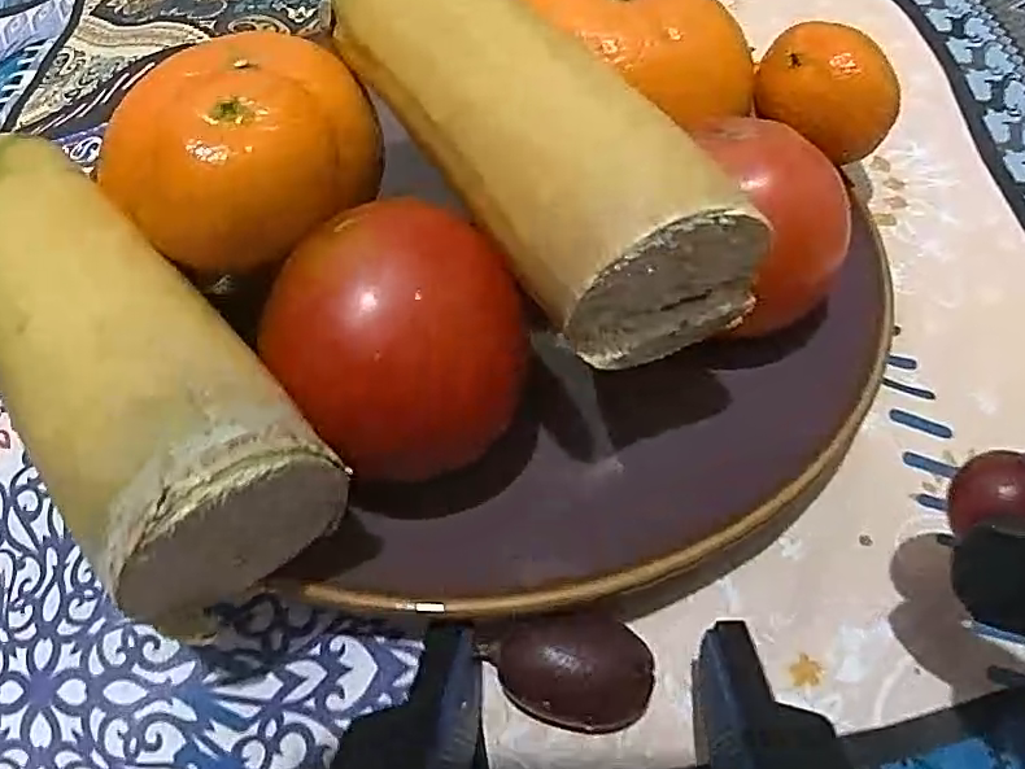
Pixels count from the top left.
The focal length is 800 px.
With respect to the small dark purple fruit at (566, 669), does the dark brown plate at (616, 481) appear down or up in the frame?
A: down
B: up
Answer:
B
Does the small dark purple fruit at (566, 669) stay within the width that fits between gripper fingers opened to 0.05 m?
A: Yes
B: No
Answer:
A
